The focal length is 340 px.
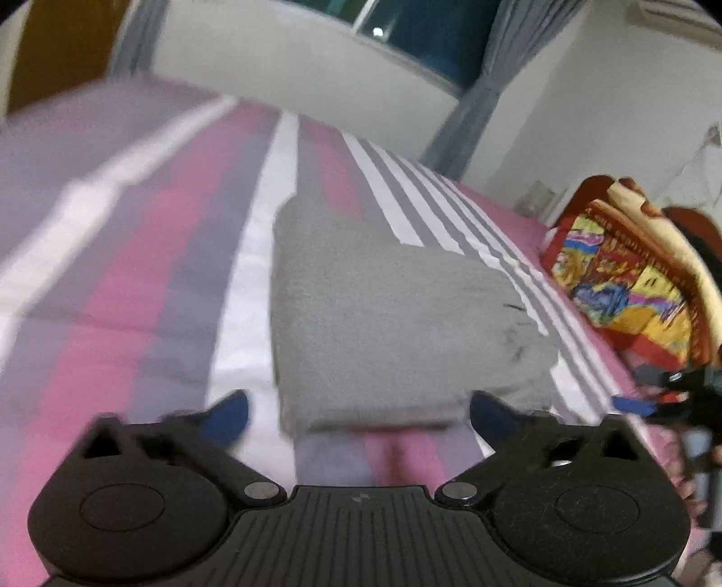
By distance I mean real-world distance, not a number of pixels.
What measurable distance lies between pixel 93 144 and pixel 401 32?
176.1cm

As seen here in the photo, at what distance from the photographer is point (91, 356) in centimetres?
15.1

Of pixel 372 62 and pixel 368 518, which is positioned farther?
pixel 372 62

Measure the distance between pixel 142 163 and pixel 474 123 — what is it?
185.7 cm

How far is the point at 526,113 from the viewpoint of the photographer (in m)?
1.71

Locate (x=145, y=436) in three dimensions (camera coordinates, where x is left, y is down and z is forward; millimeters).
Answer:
(60, 35, 76)

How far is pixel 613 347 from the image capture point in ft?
2.10

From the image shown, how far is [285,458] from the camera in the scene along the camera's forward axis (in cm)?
17.0

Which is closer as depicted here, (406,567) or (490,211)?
(406,567)

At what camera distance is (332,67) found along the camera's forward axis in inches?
55.44

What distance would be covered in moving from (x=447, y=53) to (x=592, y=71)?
90.4cm

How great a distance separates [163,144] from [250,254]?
0.945 ft

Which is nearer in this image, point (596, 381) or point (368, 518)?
point (368, 518)

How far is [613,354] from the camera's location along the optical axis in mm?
626

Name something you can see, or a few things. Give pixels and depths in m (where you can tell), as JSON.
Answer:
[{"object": "dark window", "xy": [432, 32]}, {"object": "colourful blanket", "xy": [632, 280], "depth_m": 0.638}, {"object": "bed", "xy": [189, 252], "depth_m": 0.259}]

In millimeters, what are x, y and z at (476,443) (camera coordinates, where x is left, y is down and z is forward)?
(-88, 100, 231)

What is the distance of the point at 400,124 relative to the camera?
1698mm

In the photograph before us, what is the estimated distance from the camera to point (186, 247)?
10.29 inches
